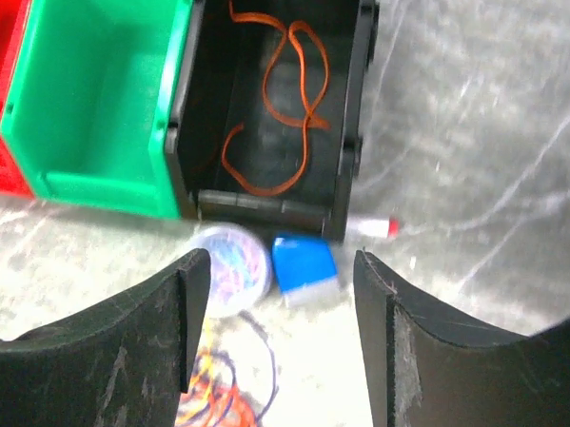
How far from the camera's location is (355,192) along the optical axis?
1.049 ft

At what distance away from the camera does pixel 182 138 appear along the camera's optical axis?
27.0 cm

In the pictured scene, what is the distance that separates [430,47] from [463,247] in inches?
6.37

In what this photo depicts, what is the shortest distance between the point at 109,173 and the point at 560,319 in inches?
14.42

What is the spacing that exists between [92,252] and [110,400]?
1.004ft

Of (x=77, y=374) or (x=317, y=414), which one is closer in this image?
(x=77, y=374)

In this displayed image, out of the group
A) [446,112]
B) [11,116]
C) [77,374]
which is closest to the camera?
[77,374]

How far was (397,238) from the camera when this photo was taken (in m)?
0.310

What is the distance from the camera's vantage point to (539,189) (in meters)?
0.298

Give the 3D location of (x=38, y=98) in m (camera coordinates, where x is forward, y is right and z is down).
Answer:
(0.304, -0.180, -0.084)

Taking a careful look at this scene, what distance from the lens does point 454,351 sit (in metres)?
0.055

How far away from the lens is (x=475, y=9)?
0.324 m

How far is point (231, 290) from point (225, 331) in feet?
0.190

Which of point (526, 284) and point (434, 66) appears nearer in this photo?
point (526, 284)

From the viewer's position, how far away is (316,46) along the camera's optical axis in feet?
1.108

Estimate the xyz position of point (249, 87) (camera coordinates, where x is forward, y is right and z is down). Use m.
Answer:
(0.343, -0.029, -0.105)

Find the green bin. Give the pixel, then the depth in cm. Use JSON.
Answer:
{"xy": [95, 78], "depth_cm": 36.2}

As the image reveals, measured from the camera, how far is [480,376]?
4.7 cm

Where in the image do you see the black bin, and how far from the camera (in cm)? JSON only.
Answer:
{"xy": [356, 97], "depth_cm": 24.9}
